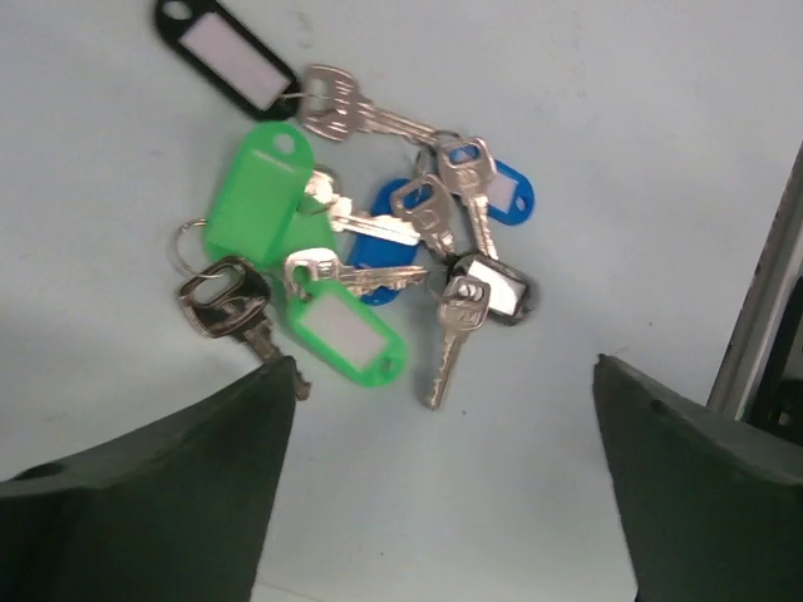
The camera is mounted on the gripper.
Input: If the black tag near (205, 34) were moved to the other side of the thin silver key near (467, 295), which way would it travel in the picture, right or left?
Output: Right
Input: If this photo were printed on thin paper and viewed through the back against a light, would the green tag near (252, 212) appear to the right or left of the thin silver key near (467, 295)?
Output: Right
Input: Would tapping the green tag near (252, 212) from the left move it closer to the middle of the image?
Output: Yes
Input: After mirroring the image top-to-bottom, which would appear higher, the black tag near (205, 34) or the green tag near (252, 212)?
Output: The green tag
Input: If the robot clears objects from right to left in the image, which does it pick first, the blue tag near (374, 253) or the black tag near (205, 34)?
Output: The blue tag
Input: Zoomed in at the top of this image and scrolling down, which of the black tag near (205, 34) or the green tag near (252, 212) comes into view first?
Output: The black tag
